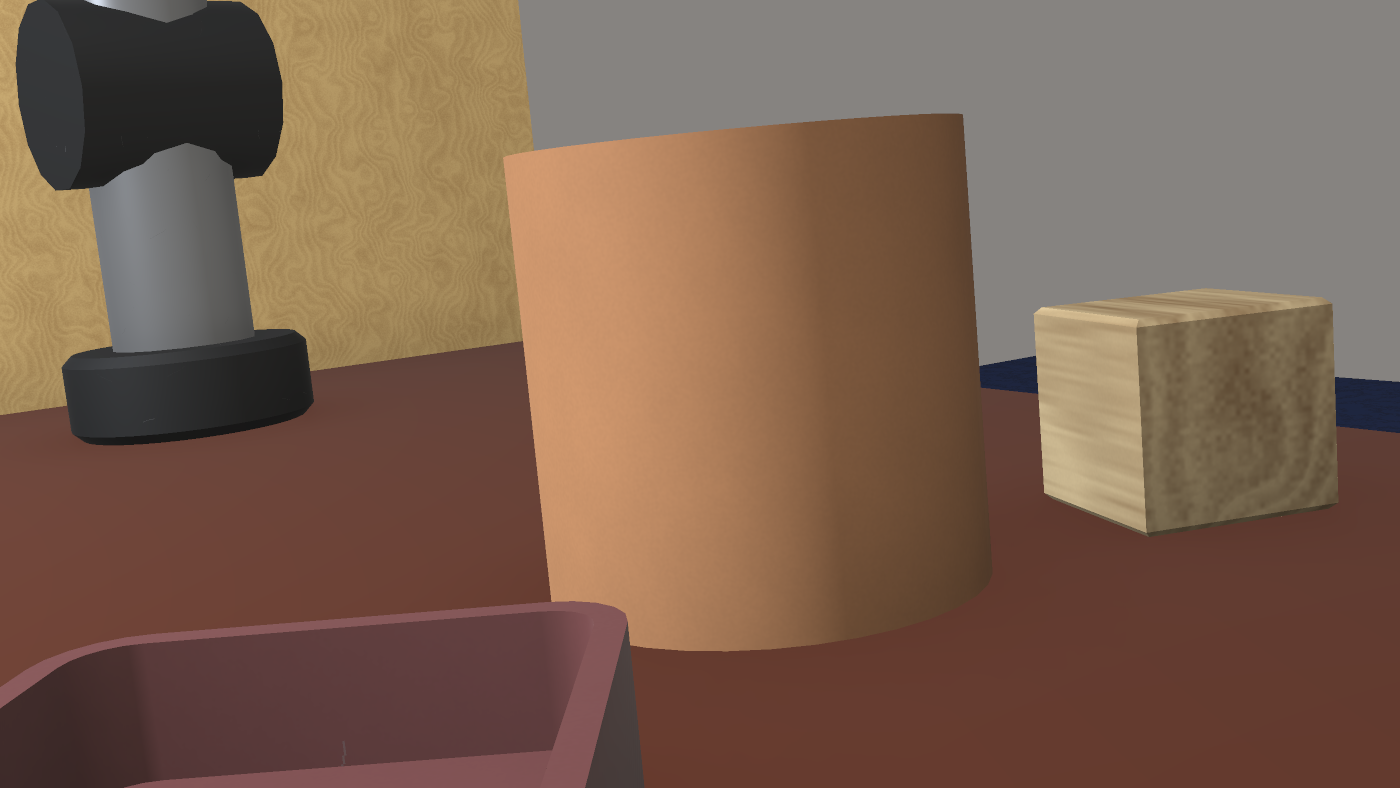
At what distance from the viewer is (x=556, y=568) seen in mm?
275

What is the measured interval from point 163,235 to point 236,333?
0.161 ft

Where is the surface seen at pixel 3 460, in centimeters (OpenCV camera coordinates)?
(-27.0, 2.6, 56.1)

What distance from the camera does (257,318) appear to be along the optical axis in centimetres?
77.8

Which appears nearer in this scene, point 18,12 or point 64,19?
point 64,19

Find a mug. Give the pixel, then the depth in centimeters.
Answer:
(756, 378), 24.3 centimeters

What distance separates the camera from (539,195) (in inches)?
10.07

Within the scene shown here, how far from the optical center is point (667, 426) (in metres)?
0.247

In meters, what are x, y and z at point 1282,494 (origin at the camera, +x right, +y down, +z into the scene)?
(0.122, 0.021, 0.303)

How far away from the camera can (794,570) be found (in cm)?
24.7

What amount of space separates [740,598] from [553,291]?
6.3 cm

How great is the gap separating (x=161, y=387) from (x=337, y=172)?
0.852ft

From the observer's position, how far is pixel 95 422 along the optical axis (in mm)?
571

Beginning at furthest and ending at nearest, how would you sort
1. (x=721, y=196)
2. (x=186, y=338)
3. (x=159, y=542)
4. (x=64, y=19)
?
(x=186, y=338), (x=64, y=19), (x=159, y=542), (x=721, y=196)

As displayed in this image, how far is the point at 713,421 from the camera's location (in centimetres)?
24.4

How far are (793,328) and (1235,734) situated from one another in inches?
3.65

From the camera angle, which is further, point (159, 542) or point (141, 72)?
point (141, 72)

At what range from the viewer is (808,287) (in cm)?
24.1
